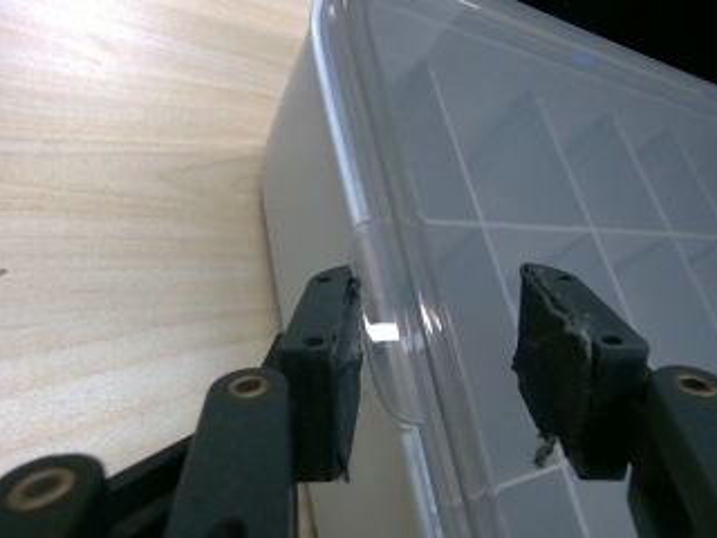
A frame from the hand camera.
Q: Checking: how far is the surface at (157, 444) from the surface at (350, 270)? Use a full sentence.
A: The 3D distance between the surface at (157, 444) and the surface at (350, 270) comes to 3.6 inches.
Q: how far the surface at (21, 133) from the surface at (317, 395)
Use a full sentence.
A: The real-world distance between the surface at (21, 133) and the surface at (317, 395) is approximately 6.1 inches.
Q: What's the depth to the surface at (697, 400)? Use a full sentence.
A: The surface at (697, 400) sits 2.3 inches from the camera.
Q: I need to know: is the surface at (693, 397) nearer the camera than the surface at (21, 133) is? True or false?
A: true
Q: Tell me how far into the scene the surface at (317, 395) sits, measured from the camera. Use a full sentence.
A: The range from the camera to the surface at (317, 395) is 2.9 inches.
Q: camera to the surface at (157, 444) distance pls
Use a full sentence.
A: From where the picture was taken, the surface at (157, 444) is about 5.8 inches away.
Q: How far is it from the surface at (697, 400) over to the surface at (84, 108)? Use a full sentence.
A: The direct distance between the surface at (697, 400) and the surface at (84, 108) works out to 8.0 inches.
